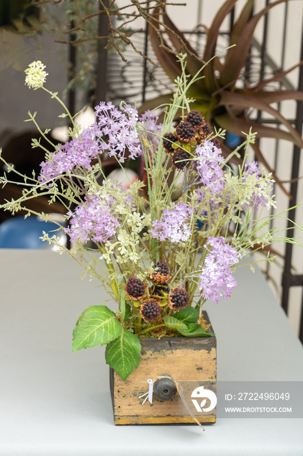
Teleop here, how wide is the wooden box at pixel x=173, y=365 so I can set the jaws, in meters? 0.113 m
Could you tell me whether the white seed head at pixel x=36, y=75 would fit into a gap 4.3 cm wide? Yes
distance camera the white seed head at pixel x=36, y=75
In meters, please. 0.886 m
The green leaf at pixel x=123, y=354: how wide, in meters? 0.039 m
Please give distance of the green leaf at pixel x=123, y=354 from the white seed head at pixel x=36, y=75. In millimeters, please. 318 mm
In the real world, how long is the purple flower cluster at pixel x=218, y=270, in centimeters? 6.8 cm
